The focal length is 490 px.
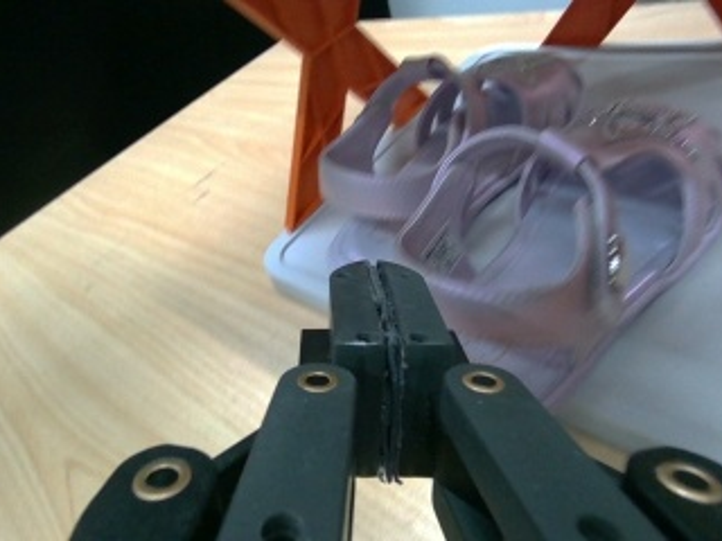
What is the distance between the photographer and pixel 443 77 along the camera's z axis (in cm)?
20.6

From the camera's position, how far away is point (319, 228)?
0.27 m

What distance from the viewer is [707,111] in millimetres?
254

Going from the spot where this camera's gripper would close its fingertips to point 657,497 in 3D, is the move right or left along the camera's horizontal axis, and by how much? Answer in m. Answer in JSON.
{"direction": "right", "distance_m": 0.030}

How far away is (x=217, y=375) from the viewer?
8.93 inches

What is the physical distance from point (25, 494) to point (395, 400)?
0.712ft

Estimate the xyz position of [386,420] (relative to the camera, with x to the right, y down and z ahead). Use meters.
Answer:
(0.004, 0.024, 0.080)

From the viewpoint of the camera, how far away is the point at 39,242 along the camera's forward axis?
0.38 m

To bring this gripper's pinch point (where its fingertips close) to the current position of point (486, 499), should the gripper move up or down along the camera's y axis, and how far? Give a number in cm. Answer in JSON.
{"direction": "down", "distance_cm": 2.0}

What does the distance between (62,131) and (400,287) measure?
0.88 meters

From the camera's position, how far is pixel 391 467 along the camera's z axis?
0.08 metres

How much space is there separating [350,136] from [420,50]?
25.4cm

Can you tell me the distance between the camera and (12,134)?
708 mm

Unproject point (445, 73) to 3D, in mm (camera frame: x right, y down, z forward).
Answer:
(34, -81, 203)

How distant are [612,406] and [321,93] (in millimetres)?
197

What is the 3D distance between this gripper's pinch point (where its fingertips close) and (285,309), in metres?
0.14

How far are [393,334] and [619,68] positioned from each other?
300mm

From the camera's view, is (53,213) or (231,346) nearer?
(231,346)

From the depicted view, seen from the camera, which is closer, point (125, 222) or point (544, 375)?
point (544, 375)

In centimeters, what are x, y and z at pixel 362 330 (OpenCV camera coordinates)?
(0.0, 1.0, 8.2)

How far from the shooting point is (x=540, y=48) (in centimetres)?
34.5

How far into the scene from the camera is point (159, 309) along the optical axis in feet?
0.90

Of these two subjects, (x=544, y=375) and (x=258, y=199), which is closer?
(x=544, y=375)

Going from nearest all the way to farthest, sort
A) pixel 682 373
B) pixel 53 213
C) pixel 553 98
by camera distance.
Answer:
pixel 682 373
pixel 553 98
pixel 53 213

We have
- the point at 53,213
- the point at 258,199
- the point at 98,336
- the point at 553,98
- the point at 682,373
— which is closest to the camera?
the point at 682,373

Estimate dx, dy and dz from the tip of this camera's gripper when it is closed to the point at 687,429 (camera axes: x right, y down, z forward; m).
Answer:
(0.095, 0.041, 0.038)

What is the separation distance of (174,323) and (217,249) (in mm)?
59
